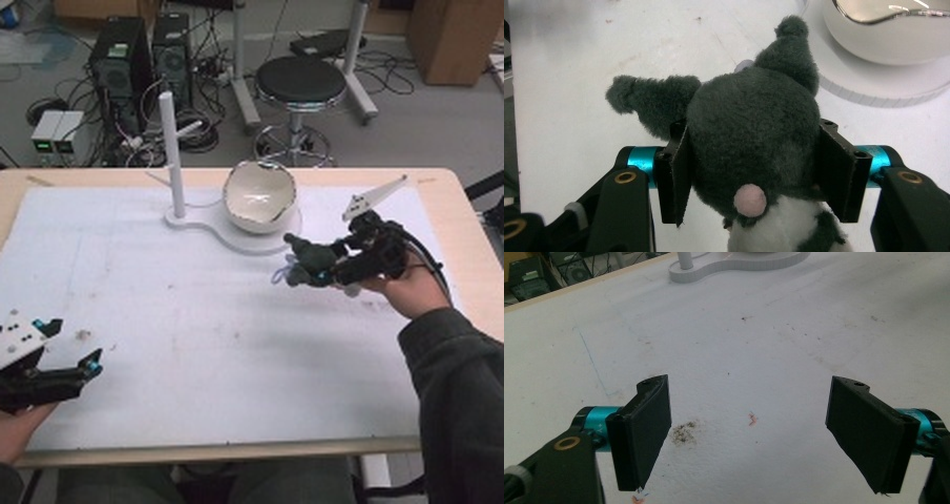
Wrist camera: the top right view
what depth is the plush toy @ x=751, y=126 at
Measure in meters.
0.076
Of pixel x=854, y=163 and pixel x=654, y=18, which one is farther from the camera?
pixel x=654, y=18
What's the as-the-crow-flies distance from pixel x=645, y=132 to the plush toy @ x=751, y=126 in meters?
0.182
Any idea how far pixel x=926, y=139 is from pixel x=672, y=156 in meters?
0.231
Please report the distance between the lens and pixel x=672, y=156. Measure in meters.
0.071
Looking at this photo, what's the depth of pixel x=926, y=139 in meters?
0.199
Depth reading at pixel x=776, y=125 in meters?
0.077
does the camera sit more than 0.099 meters from pixel x=645, y=132
Write 1 for yes and 0 for no.
1
